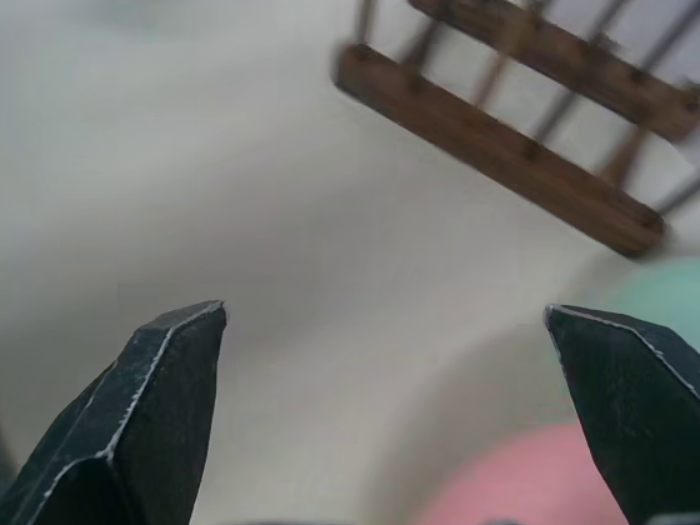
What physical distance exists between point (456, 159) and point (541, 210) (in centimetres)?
5.7

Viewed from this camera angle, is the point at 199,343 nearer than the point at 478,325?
Yes

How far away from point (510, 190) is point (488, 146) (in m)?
0.030

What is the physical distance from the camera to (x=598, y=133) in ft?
1.019

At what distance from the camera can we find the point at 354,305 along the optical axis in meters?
0.242

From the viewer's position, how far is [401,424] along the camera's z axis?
22.2 centimetres

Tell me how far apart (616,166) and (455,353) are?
15.8cm

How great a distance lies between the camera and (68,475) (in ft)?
0.179

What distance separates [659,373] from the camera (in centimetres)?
6.9

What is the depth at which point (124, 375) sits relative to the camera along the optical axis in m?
0.067

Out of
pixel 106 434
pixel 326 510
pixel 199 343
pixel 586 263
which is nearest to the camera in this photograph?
pixel 106 434

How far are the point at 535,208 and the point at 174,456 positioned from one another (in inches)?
10.17

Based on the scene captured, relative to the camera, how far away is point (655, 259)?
28.0 cm

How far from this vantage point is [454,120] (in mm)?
278

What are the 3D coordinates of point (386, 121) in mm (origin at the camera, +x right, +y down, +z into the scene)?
(22, -83, 291)

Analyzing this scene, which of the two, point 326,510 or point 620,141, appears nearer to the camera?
point 326,510

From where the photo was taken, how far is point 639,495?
0.241ft

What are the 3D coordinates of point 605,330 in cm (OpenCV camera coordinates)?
(4.3, 1.1, 8.2)

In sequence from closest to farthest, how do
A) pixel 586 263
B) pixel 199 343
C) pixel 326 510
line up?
pixel 199 343 < pixel 326 510 < pixel 586 263

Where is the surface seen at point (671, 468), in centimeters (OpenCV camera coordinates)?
(4.4, 2.8, 6.7)

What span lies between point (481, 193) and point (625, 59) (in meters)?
0.174

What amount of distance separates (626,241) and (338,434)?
19.1 centimetres
